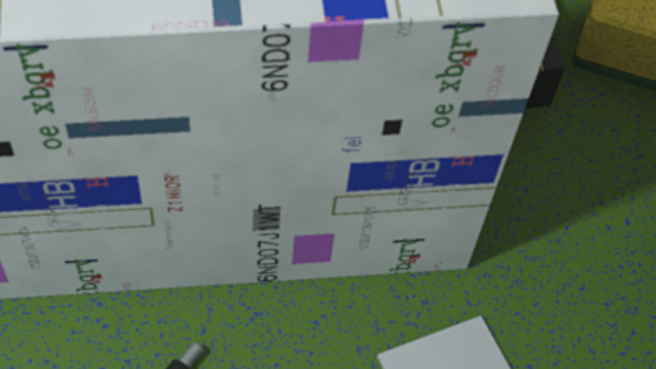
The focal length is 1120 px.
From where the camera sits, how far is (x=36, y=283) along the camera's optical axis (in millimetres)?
437

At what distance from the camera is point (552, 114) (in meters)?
0.513

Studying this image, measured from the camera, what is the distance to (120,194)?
0.389m

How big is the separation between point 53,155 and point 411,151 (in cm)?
12.1

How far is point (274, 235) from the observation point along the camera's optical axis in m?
0.426

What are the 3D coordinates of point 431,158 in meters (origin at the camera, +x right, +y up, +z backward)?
(0.036, 0.009, -0.392)

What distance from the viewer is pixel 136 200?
39.4cm

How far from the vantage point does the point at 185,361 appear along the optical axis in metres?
0.428

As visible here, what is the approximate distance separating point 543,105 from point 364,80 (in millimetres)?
184

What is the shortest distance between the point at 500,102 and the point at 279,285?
5.31 inches

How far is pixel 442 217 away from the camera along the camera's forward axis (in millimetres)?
428

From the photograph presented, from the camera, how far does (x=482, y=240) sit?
1.558ft

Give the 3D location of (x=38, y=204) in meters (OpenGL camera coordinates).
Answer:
(-0.102, -0.007, -0.389)
